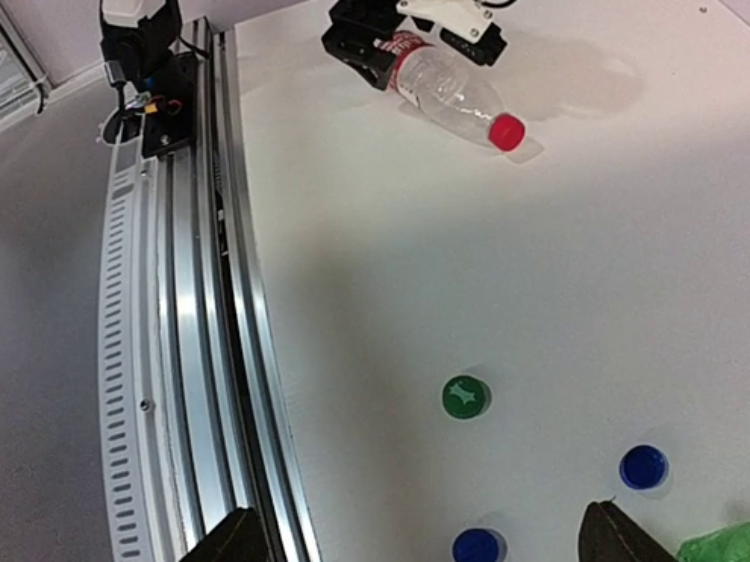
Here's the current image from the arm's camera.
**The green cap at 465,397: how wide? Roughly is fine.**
3 cm

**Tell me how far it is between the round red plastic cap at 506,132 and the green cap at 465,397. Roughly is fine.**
23 cm

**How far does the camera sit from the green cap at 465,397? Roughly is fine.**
35 cm

